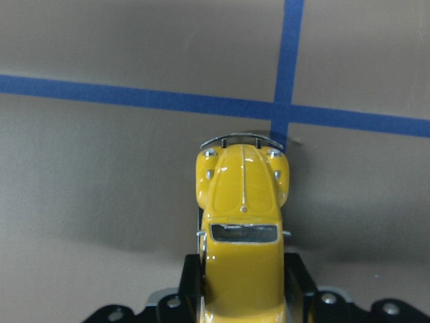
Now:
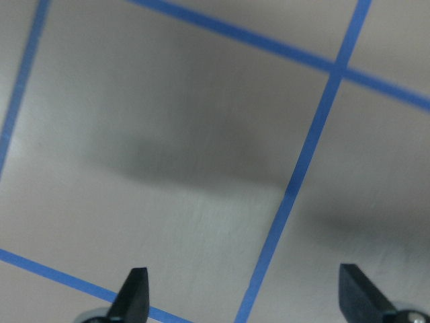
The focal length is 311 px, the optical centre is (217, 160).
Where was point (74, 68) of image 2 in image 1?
out of view
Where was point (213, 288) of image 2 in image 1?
out of view
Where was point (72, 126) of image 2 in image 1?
out of view
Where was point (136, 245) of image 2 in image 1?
out of view
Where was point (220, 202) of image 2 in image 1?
hidden
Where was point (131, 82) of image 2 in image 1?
out of view
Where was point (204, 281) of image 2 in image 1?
out of view
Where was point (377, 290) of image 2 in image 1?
on the gripper
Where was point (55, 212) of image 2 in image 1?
out of view
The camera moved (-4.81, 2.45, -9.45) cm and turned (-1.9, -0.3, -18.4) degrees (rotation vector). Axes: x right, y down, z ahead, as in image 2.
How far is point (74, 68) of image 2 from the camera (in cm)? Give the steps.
Match in image 1: out of view, so can't triangulate
Estimated depth ≈ 26.8 cm
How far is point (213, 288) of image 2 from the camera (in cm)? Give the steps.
Match in image 1: out of view, so can't triangulate
Estimated depth ≈ 28.3 cm
